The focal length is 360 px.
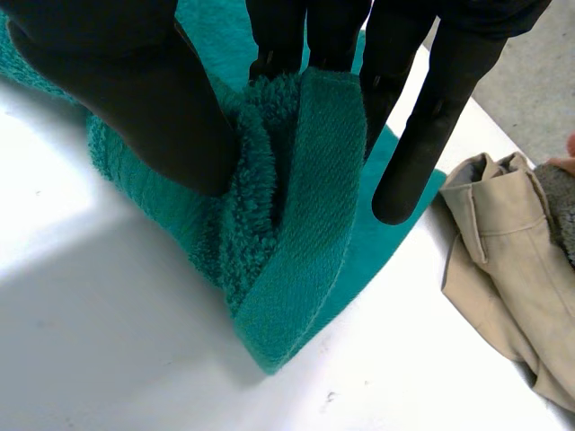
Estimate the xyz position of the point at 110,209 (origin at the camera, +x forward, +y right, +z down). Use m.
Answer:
(0.157, -0.077, -0.001)

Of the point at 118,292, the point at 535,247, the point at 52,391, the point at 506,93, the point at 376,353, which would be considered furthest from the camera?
the point at 506,93

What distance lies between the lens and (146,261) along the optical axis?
0.154 metres

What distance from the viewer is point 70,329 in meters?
0.126

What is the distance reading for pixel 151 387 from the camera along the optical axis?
0.429ft

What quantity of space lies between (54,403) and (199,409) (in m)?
0.049

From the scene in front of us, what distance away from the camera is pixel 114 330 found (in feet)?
0.439

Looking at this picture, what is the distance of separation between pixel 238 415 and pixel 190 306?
0.048m

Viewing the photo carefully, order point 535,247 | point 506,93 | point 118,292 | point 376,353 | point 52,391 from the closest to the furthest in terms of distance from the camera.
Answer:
point 52,391 → point 118,292 → point 376,353 → point 535,247 → point 506,93

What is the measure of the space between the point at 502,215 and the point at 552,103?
1.474 feet

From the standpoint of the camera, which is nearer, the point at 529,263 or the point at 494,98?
the point at 529,263

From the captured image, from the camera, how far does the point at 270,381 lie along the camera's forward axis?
15.6 cm

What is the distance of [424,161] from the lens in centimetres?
12.4

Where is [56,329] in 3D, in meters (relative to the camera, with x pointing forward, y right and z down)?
(0.125, -0.081, 0.041)

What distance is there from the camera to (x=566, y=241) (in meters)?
0.219

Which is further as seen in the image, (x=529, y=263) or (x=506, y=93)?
(x=506, y=93)

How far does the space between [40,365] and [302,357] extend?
105 millimetres

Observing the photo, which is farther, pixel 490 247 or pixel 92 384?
pixel 490 247

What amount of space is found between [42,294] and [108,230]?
1.36 inches

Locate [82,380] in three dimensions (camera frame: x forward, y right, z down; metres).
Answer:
(0.123, -0.071, 0.059)

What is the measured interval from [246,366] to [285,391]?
0.021 meters

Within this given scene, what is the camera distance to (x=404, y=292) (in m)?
0.230

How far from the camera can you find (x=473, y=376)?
0.728 feet
